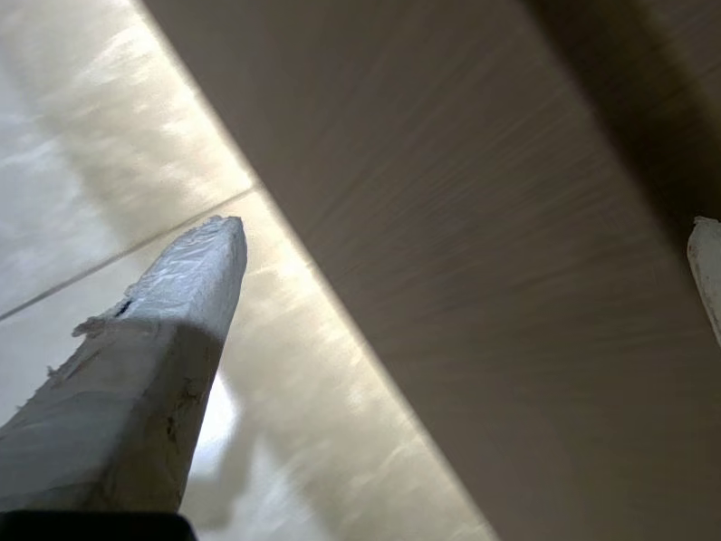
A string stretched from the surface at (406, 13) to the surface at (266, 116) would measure 5.9 in.
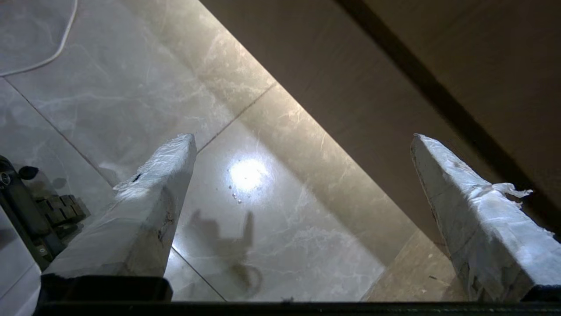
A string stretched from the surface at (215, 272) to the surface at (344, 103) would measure 19.4 in.
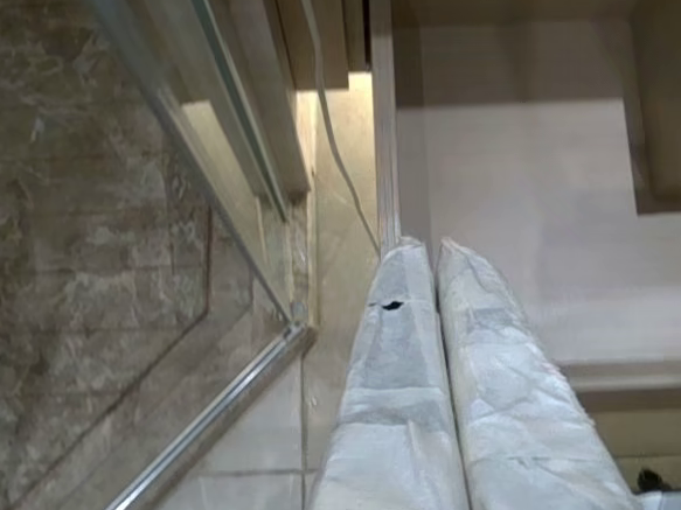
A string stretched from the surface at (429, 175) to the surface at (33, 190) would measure 21.1 in.
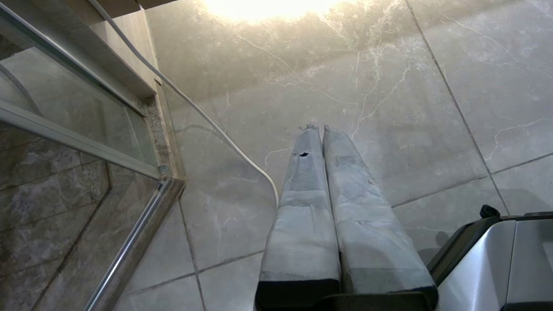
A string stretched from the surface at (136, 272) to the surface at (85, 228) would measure 4.8 in.
